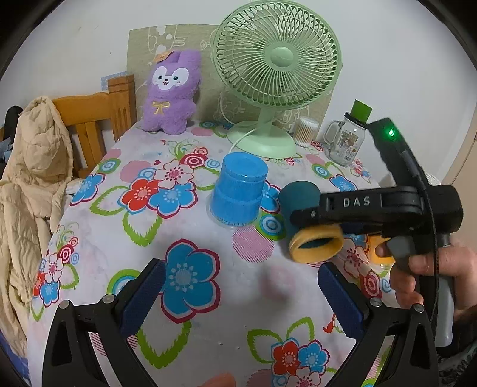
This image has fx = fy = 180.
Is the blue cup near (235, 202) narrow enough to go between the gripper's fingers at their full opening of 7.6 cm?
A. No
B. Yes
Answer: B
To bring the green fan to the purple plush toy, is the motion to the right or to the left in the image?
A. left
B. right
Answer: A
Is the green fan located up or down from the blue cup, as seen in the picture?
A. down
B. up
Answer: B
Which way in the image, up or down, should the robot move the purple plush toy to put it at the blue cup?
A. down
B. up
Answer: A
Which is it for the purple plush toy to reach the green fan: farther from the camera, or closer to it?
A. closer
B. farther
Answer: A
